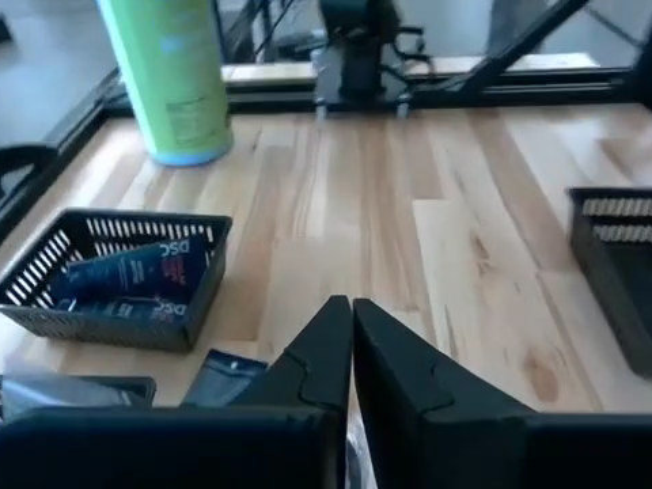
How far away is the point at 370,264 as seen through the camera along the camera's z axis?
15.12 inches

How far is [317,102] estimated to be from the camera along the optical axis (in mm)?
582

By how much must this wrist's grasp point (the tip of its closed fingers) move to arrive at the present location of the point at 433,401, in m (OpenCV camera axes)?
(0.009, 0.001, -0.050)

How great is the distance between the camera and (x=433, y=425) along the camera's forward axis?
55mm

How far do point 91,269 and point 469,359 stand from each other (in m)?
0.28

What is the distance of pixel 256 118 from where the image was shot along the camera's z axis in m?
0.60

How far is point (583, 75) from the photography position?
0.61 meters

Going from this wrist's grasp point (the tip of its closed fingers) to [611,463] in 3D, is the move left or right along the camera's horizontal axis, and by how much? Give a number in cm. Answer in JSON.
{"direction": "right", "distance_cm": 1.7}

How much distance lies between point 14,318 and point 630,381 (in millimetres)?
425

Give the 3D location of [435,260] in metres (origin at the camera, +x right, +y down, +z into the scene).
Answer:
(0.094, 0.014, 0.384)

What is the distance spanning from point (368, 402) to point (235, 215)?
1.231ft

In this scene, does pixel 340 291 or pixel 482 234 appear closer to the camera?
pixel 340 291

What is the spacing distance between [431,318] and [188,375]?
18.4cm

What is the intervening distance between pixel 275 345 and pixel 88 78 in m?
3.52

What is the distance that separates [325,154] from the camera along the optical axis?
52.3cm

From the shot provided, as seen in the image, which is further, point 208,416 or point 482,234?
point 482,234

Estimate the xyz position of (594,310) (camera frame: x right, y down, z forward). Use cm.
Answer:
(20.2, 5.0, 33.7)

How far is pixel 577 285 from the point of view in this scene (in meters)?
0.36

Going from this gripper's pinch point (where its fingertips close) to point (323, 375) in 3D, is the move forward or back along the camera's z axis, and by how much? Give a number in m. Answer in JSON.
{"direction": "back", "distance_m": 0.043}

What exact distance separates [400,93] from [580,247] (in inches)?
12.69

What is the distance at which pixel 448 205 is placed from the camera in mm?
441

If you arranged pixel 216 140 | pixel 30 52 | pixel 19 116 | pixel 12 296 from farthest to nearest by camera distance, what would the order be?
1. pixel 30 52
2. pixel 19 116
3. pixel 216 140
4. pixel 12 296

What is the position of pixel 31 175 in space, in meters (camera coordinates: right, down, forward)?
(-0.334, -0.078, 0.484)

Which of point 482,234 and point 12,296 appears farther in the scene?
point 482,234

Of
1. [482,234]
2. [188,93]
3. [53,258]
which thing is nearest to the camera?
[53,258]

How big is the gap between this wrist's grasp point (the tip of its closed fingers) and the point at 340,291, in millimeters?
252

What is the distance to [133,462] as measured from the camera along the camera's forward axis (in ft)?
0.11
